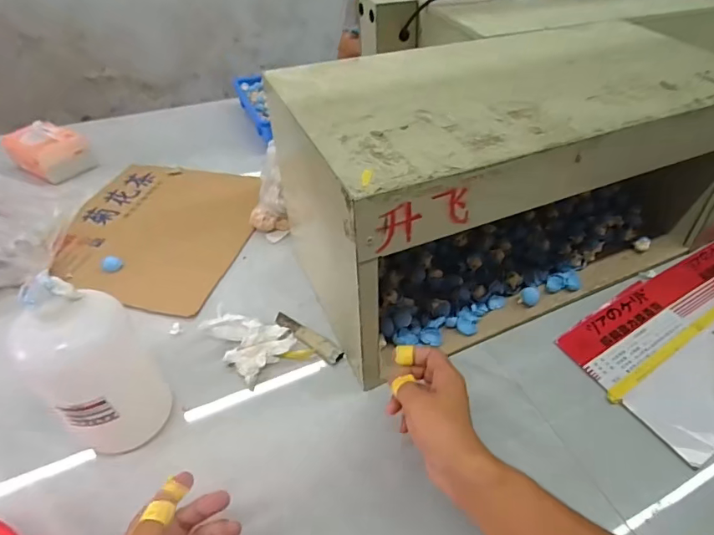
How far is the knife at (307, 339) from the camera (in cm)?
62.0
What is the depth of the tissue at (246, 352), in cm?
59.6
